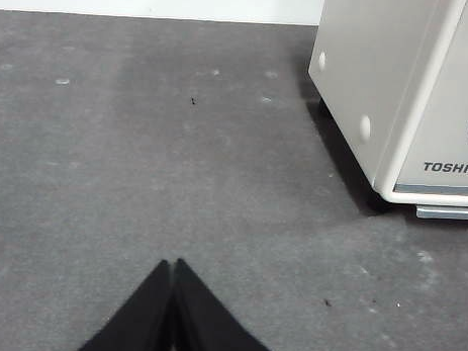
required lateral move for the cream boxy toaster oven: Right.
the cream boxy toaster oven camera depth: 27.7 centimeters.
Fingers up or down in cam image for the cream boxy toaster oven: Up.
